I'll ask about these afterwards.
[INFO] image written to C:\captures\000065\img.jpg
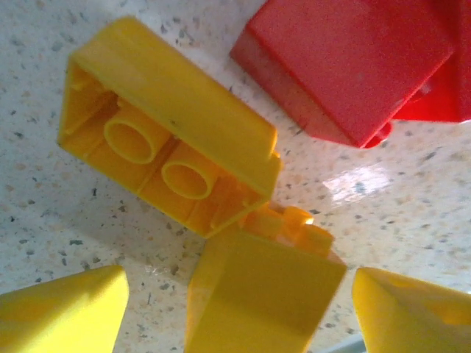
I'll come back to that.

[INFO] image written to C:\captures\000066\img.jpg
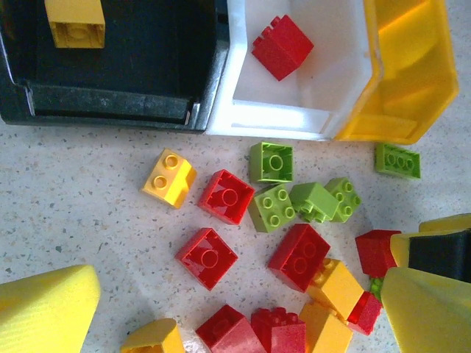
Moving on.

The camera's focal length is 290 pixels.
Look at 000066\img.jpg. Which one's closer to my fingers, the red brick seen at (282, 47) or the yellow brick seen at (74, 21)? the yellow brick
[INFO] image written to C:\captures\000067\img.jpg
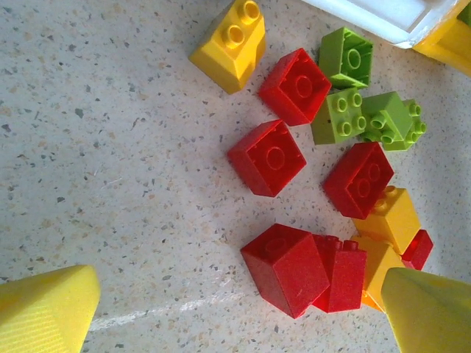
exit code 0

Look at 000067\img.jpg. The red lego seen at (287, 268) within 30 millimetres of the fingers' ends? no
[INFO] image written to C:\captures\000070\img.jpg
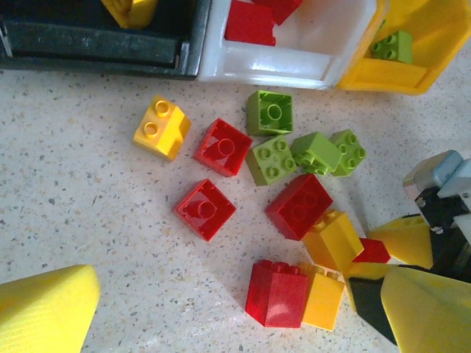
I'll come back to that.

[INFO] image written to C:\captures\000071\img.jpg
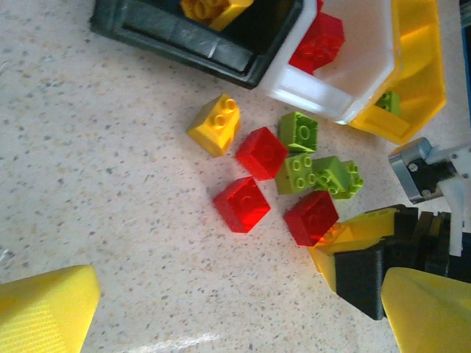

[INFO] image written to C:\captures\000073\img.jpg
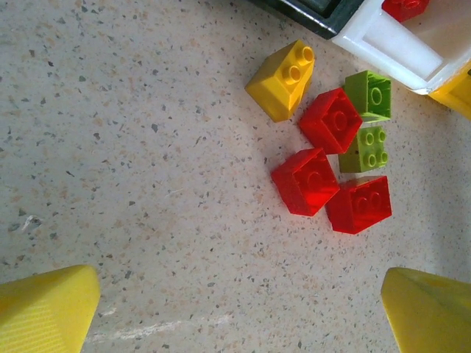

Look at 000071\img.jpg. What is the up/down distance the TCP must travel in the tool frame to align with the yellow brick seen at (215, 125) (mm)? up: 14 millimetres
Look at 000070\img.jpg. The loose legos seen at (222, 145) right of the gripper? no
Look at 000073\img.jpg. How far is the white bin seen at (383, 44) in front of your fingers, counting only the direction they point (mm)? 146 millimetres
